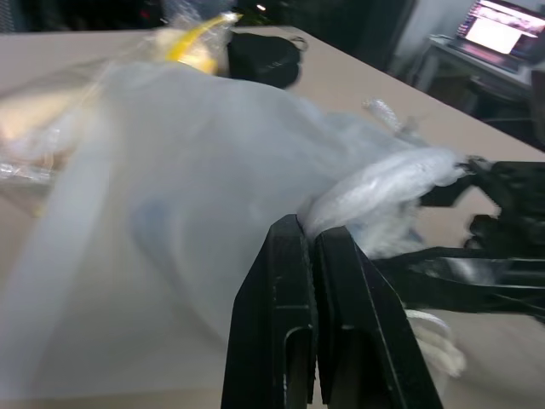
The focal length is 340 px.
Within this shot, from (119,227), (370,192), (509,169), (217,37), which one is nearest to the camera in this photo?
(370,192)

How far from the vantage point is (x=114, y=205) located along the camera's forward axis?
19.7cm

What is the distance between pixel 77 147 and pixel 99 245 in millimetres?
66

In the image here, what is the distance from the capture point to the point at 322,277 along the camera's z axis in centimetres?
6.8

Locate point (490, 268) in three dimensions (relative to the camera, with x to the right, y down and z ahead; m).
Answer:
(0.064, 0.018, 0.097)

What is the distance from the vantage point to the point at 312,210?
8.1 centimetres

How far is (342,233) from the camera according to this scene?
75mm

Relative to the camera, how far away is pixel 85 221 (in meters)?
0.193

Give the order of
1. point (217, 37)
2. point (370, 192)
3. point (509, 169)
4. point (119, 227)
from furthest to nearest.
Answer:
point (217, 37)
point (119, 227)
point (509, 169)
point (370, 192)

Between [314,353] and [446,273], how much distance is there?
0.056 m

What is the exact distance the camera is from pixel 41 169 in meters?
0.201

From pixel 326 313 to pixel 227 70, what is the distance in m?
0.379

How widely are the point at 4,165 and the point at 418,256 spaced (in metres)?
0.221

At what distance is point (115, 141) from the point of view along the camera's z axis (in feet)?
0.641

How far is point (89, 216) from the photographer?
195mm

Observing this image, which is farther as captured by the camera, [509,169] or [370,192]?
[509,169]

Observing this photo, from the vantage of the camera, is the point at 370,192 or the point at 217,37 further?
the point at 217,37

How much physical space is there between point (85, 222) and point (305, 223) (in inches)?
6.37

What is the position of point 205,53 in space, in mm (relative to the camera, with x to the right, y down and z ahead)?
(-55, -125, 274)

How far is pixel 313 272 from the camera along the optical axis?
7.3cm

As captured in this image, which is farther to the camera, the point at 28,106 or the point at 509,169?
the point at 28,106

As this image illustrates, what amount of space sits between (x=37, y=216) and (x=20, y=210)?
1.2 centimetres

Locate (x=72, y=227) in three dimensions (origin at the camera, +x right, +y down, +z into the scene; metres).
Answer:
(-0.114, 0.013, 0.190)
